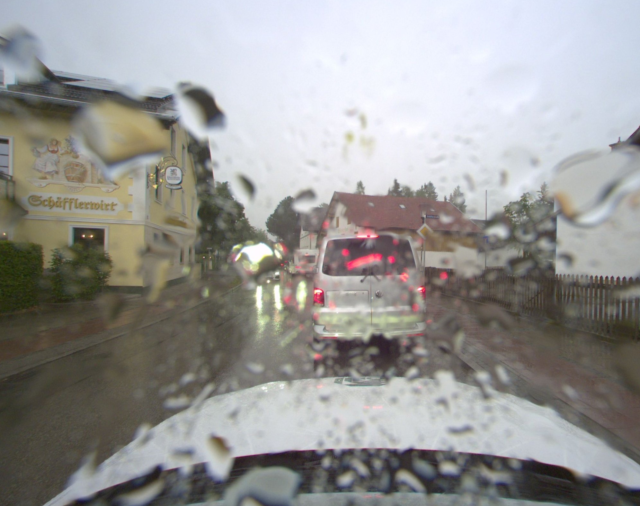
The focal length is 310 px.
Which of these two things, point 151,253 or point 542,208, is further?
point 542,208

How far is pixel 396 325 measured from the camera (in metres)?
4.69

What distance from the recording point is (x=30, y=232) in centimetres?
1245

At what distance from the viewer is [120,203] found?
13.0m

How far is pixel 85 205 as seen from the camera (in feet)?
42.0

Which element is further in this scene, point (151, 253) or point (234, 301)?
point (151, 253)

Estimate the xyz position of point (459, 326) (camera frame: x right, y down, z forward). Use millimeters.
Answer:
(2859, 1472, 6012)

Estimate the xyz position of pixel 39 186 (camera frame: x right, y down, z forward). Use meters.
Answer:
(-9.92, -2.33, 12.52)

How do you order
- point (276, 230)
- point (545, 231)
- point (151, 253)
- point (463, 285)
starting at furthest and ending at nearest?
1. point (276, 230)
2. point (545, 231)
3. point (151, 253)
4. point (463, 285)

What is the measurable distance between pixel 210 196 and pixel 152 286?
16598mm

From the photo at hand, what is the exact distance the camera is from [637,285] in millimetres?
4205

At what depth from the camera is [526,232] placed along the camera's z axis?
64.0 feet

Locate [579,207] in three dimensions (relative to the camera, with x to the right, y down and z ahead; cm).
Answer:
(1533, -265, 1674)

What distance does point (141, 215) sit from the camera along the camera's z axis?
13113 millimetres

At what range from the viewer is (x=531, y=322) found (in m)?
6.29

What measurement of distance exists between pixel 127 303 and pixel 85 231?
3.02 metres

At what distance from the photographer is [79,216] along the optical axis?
501 inches

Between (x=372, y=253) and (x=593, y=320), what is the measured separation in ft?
13.7

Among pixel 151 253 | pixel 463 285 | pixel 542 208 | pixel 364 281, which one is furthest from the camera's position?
pixel 542 208

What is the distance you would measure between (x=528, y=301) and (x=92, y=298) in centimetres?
1318

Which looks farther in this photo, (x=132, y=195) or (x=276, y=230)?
(x=276, y=230)

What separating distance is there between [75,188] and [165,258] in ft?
15.2

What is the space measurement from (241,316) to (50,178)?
30.8 ft
